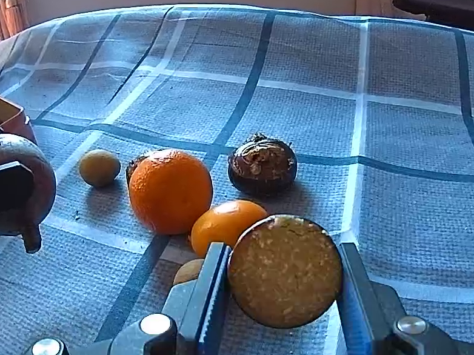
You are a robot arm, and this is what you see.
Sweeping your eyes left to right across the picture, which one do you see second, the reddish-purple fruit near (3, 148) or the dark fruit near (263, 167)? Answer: The dark fruit
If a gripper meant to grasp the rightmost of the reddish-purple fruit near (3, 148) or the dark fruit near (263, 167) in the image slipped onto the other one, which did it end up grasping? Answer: The reddish-purple fruit
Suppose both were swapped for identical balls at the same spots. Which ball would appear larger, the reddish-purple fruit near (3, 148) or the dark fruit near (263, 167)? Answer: The reddish-purple fruit
